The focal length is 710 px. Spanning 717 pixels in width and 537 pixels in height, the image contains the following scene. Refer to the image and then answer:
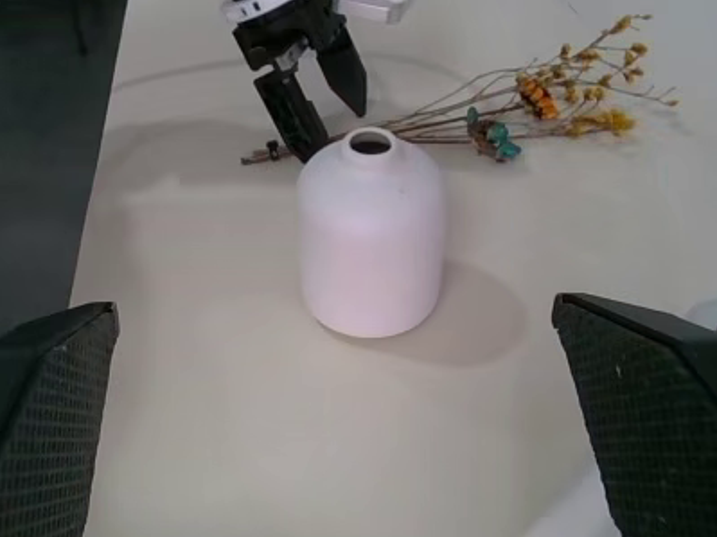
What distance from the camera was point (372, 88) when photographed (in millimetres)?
542

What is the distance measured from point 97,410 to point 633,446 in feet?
0.218

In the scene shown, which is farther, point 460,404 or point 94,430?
point 460,404

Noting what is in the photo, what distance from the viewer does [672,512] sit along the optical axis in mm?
79

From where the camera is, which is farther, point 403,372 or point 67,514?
point 403,372

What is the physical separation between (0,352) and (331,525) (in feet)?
0.848

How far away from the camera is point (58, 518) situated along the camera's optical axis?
0.073m

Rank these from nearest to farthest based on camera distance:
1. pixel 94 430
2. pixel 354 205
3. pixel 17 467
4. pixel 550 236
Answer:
pixel 17 467, pixel 94 430, pixel 354 205, pixel 550 236

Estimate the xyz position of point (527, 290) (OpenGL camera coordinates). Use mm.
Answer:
(93, -12, -408)

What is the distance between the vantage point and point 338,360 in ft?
1.227

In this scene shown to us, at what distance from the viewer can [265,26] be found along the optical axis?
41.4 centimetres

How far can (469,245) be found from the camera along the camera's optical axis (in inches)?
16.94

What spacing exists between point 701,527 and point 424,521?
25.1cm

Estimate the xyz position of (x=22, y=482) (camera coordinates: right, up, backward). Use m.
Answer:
(-0.032, -0.021, -0.065)

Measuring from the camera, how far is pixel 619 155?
1.604ft

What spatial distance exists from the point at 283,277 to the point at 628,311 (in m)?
0.328

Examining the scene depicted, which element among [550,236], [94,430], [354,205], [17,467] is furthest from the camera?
[550,236]

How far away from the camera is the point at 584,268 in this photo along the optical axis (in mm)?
419

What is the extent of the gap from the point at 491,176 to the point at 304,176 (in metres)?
0.172

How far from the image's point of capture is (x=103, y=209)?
453mm

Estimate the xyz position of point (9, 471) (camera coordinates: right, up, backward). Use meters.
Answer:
(-0.032, -0.019, -0.062)

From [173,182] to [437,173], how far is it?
0.205m
